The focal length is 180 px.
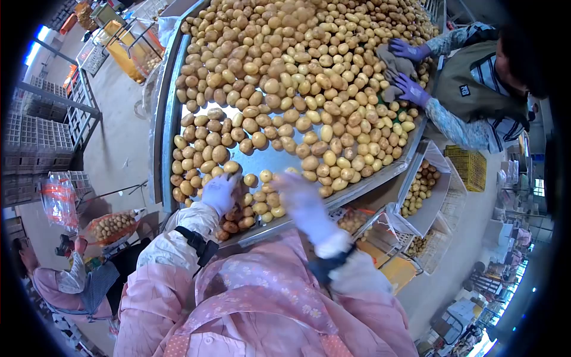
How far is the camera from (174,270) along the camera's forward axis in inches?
10.56

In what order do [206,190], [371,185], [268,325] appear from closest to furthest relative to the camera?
[268,325]
[206,190]
[371,185]

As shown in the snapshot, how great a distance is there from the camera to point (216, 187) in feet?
1.469

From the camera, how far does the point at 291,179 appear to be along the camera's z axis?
43.4cm

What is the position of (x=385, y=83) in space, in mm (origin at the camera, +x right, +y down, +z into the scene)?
(362, -316, 495)

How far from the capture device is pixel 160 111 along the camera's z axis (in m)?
0.468

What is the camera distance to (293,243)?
62.2 cm

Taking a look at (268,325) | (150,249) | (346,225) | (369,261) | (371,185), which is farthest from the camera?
(346,225)

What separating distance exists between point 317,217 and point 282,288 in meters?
0.175

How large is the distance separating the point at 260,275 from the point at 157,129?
50.9 cm

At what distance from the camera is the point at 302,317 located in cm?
21.4

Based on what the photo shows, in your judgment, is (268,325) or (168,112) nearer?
(268,325)

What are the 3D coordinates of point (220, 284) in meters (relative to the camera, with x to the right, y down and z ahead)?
(-0.140, 0.258, 0.362)

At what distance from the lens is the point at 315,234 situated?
39.0 cm

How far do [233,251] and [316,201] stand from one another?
33.1cm

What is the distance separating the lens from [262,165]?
0.556 meters

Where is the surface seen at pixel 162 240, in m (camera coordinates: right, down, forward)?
(-0.235, 0.131, 0.294)

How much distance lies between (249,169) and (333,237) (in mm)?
320

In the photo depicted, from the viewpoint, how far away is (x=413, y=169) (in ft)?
2.212

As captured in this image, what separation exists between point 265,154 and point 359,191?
0.303 meters

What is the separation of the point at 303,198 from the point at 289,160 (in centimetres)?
17.3

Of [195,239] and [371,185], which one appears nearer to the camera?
[195,239]
